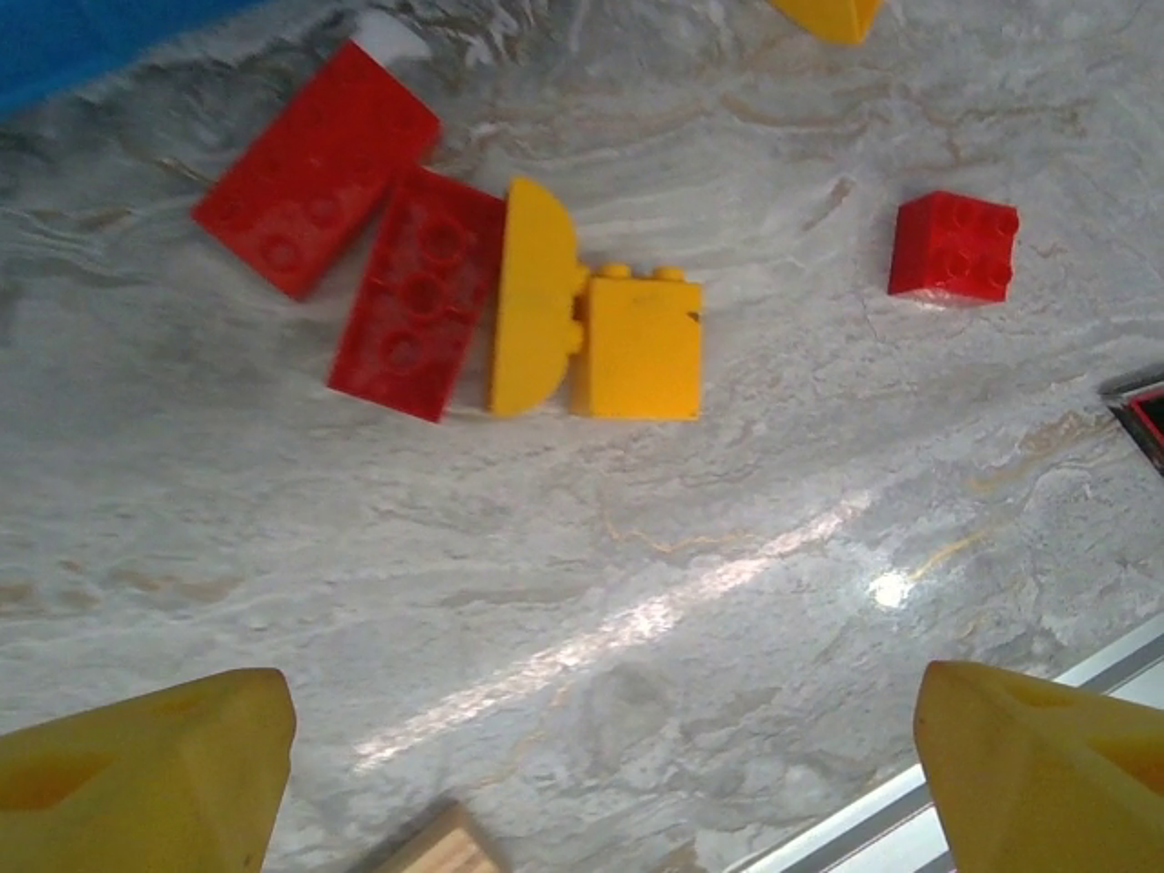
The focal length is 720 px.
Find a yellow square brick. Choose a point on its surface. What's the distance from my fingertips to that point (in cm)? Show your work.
Where the fingertips would meet: pixel (600, 706), depth ≈ 9.3 cm
Yellow square brick: pixel (637, 346), depth ≈ 19.6 cm
Forward = object depth − fingertip depth = 19.6 − 9.3 = 10.3 cm
Right of the fingertips ≈ 1.1 cm
Down from the fingertips ≈ -6.0 cm
Distance = √(forward² + right² + down²) = √(10.3² + 1.1² + (-6.0)²) = 12.0 cm
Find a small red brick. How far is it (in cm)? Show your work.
Position in the image: (952, 248)
Edge pixels: (895, 240), (1012, 255)
Size in pixels = √((1012 − 895)² + (255 − 240)²) = 118 px
Actual size ≈ 3.7 cm
Distance = focal length × actual size ÷ size in pixels = 720 × 3.7 ÷ 118 = 22.6 cm
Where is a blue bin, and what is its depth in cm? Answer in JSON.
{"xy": [91, 37], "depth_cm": 16.1}
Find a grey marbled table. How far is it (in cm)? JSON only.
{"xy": [548, 582], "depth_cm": 22.7}
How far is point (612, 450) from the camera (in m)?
0.229
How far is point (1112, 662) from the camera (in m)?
0.275
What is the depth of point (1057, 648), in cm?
26.9
